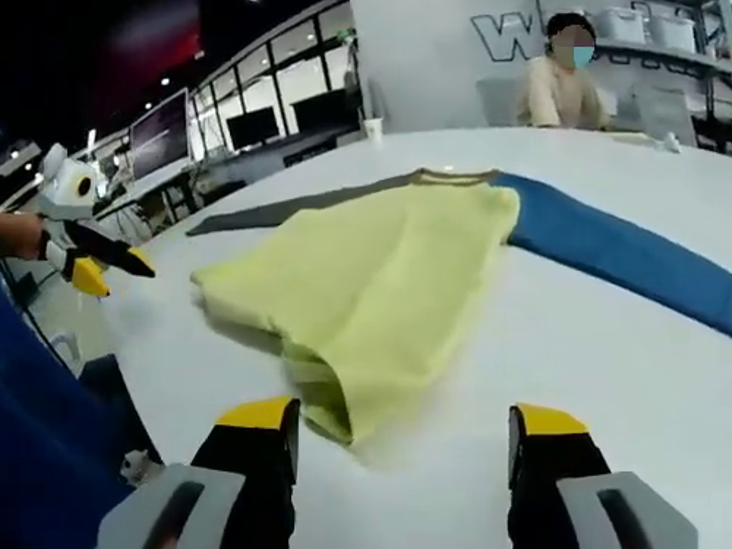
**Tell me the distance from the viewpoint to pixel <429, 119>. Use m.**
2.658 metres

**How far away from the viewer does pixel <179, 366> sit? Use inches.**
8.8 inches

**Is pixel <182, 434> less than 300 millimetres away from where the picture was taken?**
yep

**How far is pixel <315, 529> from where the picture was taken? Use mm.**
105 millimetres

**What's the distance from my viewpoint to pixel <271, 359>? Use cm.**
21.2 centimetres

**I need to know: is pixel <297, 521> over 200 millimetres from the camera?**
nope

